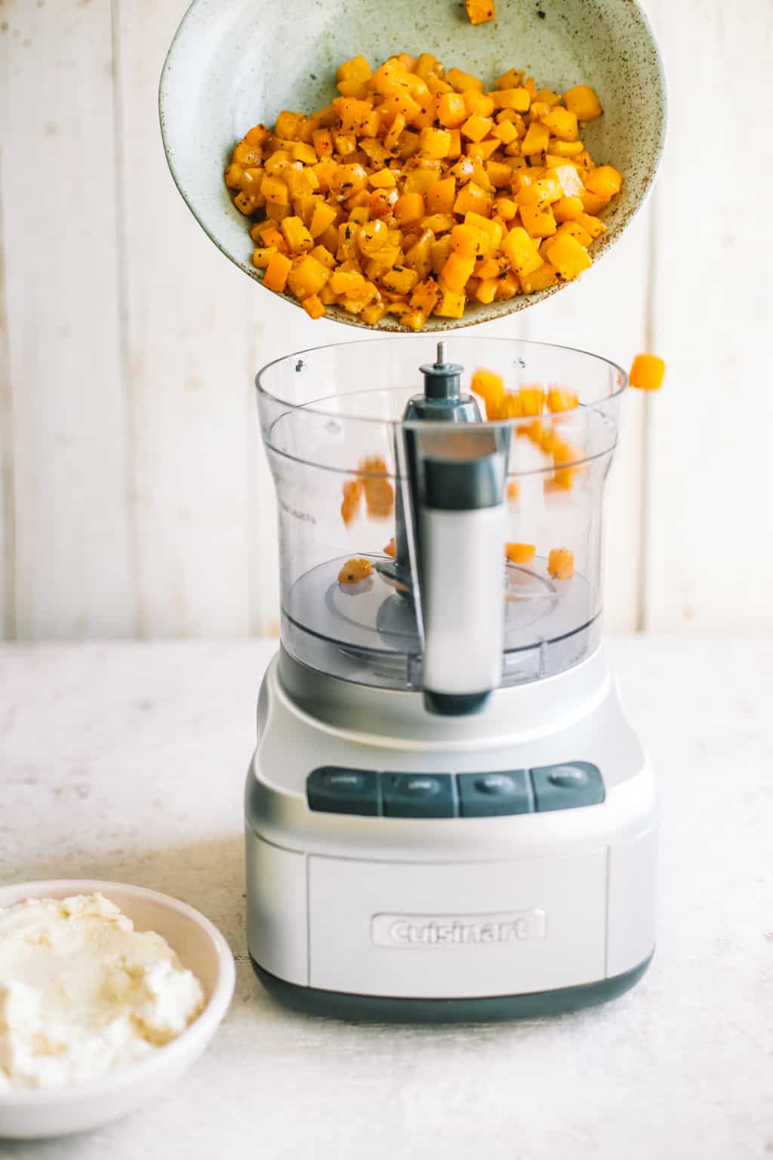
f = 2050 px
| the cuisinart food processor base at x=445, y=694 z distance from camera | 84.4 cm |
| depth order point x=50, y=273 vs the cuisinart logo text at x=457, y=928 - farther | point x=50, y=273 |
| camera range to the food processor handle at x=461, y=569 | 81.6 cm |
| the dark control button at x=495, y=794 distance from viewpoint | 87.5 cm |
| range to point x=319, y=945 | 88.9 cm |
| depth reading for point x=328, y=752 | 90.5 cm |
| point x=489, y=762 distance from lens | 89.3 cm |
